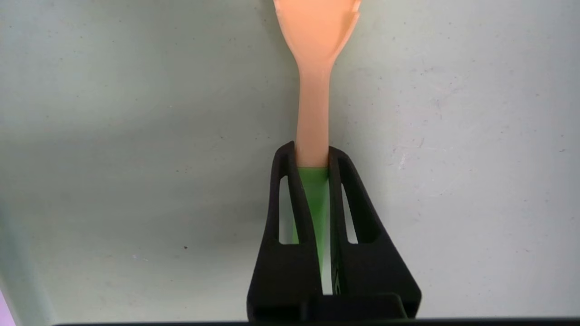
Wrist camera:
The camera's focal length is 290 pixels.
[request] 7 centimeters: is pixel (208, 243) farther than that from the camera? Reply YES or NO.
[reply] YES
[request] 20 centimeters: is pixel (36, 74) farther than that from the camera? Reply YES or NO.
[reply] NO
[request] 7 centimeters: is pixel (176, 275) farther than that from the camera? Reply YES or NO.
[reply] YES
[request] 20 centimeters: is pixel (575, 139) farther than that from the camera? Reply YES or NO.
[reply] NO
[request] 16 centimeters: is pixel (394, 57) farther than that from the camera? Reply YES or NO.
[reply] NO
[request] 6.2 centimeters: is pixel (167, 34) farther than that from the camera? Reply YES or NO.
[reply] YES
